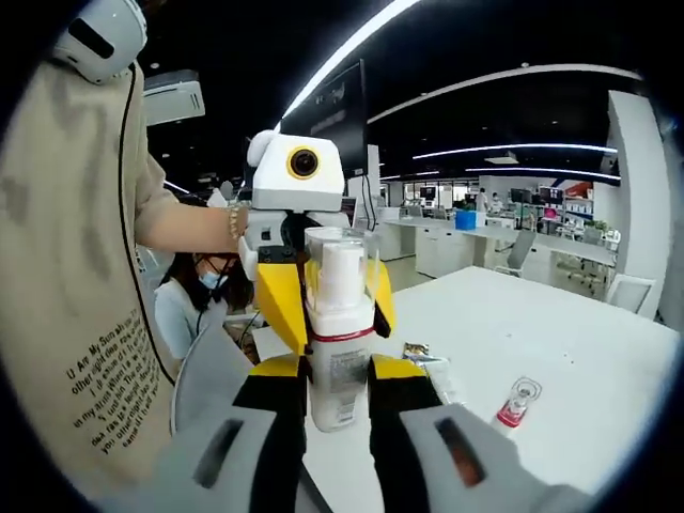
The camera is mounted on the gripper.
closer to viewer the point at <326, 344> vs the point at <430, 301>	The point at <326, 344>.
the point at <211, 174> to the point at <339, 355> dist	612.5 cm.
true distance the point at <430, 301> to the point at <482, 360>	36.1 cm.
the point at <527, 226> distance to camera	383.5 cm.
distance from the point at <326, 344> to the point at <190, 336>	71.2 cm.
